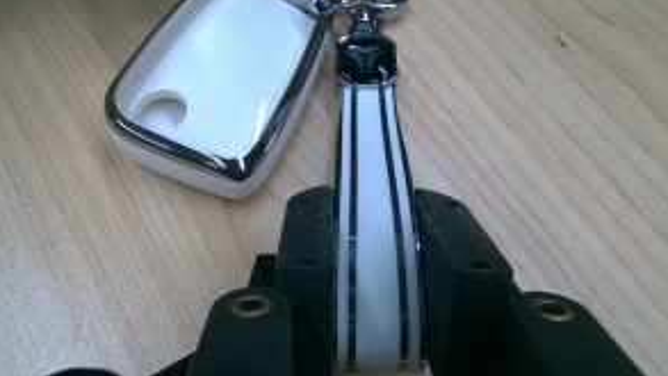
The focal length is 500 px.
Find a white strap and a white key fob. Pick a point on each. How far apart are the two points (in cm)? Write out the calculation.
White strap: pixel (375, 169), depth ≈ 9.5 cm
White key fob: pixel (222, 78), depth ≈ 11.9 cm
Difference in the image plane ≈ 4.2 cm
Depth difference = 11.9 - 9.5 = 2.4 cm
Straight-line distance = √(difference in the image plane² + depth difference²) = √(4.2² + 2.4²) = 4.8 cm
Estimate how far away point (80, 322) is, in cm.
10.2
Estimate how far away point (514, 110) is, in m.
0.137
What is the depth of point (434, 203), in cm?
8.8
